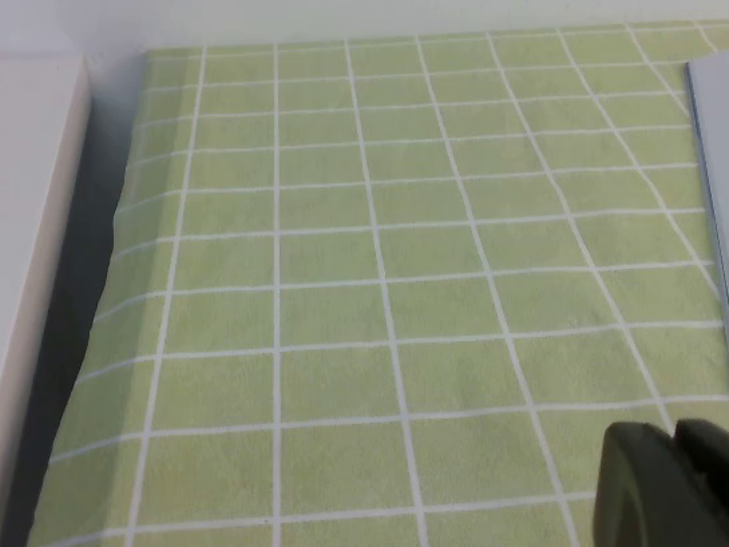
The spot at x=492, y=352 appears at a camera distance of 13.6 in.
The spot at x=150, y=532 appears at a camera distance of 11.1 in.
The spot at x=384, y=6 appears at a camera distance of 22.7 in.
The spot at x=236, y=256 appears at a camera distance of 15.6 in.
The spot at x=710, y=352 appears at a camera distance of 13.6 in.
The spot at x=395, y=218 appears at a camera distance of 16.6 in.
